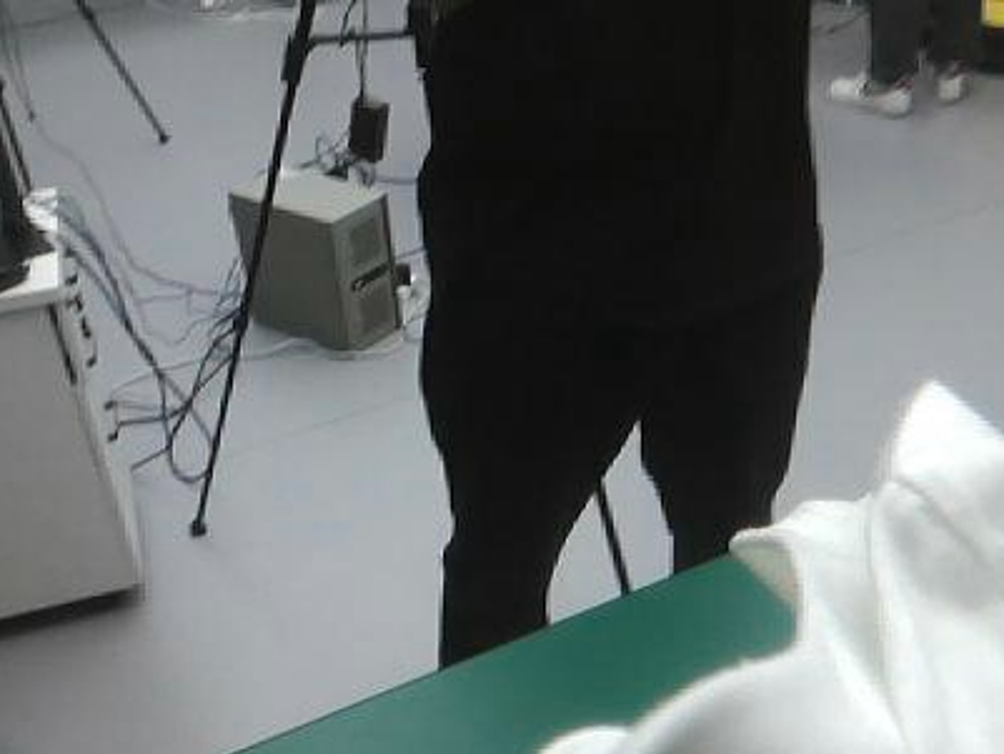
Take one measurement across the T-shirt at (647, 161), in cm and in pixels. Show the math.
Real size: about 36.2 cm
Edges: (429, 161), (812, 161)
Apparent size = 812 - 429 = 383 px
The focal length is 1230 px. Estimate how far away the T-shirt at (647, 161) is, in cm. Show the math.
Distance = focal length * real size / apparent size = 1230 * 36.2 / 383 = 116.3 cm
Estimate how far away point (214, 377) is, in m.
2.681
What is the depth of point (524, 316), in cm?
120.3
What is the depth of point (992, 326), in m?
2.671
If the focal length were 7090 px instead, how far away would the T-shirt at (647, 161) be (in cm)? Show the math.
Distance = focal length * real size / apparent size = 7090 * 36.2 / 383 = 670.1 cm
